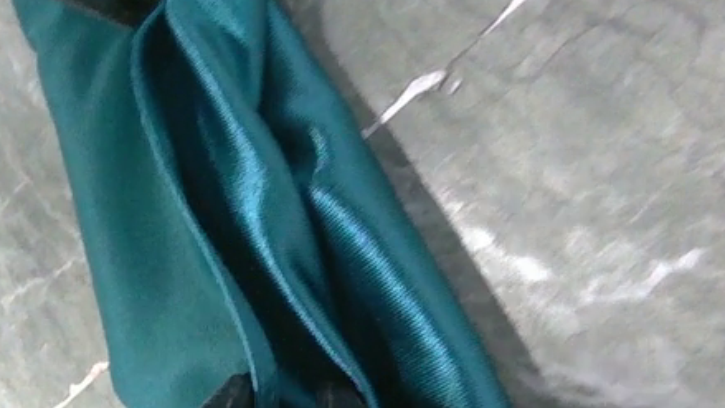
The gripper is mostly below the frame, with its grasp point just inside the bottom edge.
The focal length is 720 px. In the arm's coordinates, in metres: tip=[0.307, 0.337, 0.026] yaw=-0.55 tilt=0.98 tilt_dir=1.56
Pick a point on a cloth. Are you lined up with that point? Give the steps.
Cloth: pixel (270, 279)
Going straight down, the gripper lands at: (287, 392)
Error right in the picture ≈ -0.002 m
Error up in the picture ≈ 0.023 m
Picture right, in the arm's axes = (cos(yaw), sin(yaw)) = (cos(-0.55), sin(-0.55)) = (0.853, -0.523)
Picture up, in the arm's axes = (-sin(yaw), cos(yaw)) = (0.523, 0.853)
Move = error right × picture right + error up × picture up = -0.002 × (0.853, -0.523) + 0.023 × (0.523, 0.853) = (0.010, 0.021) m
New position = tip + move = (0.307, 0.337) + (0.010, 0.021) = (0.317, 0.358) m
Distance to move = √(0.010² + 0.021²) = 0.023 m
Lined up (within 0.02 m)? 0.023 ≥ 0.02, so no
